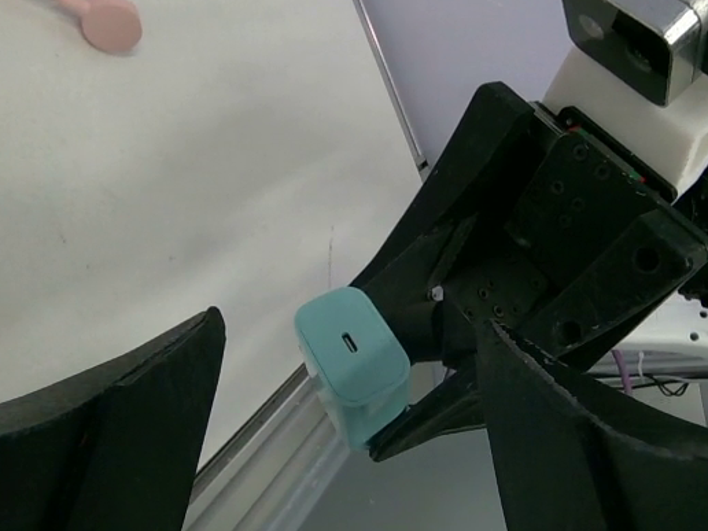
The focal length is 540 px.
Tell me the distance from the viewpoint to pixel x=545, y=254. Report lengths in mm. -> 197 mm
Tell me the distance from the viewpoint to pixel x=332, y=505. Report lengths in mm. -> 475 mm
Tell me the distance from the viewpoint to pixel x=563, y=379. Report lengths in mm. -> 96 mm
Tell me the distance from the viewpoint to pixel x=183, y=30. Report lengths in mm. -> 432 mm
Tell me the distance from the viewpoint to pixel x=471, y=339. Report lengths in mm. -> 229 mm
